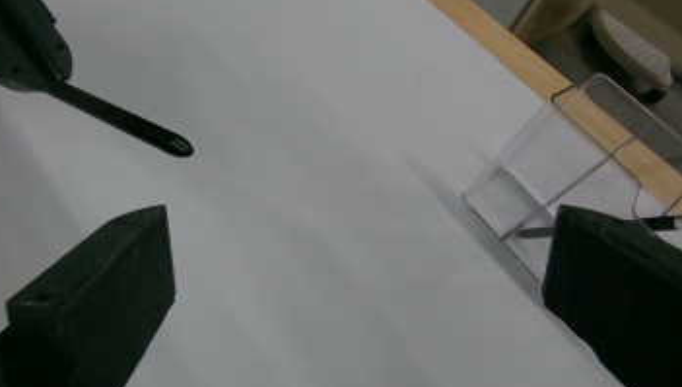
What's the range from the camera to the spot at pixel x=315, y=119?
About 32.0 cm from the camera.
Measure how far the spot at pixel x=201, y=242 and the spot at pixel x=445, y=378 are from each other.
Approximately 16.0 cm.
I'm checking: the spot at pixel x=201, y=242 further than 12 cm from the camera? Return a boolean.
True
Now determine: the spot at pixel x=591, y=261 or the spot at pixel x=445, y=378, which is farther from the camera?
The spot at pixel x=445, y=378 is the more distant one.
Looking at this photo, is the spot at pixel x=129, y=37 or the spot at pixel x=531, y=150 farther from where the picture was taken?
The spot at pixel x=129, y=37 is further away.
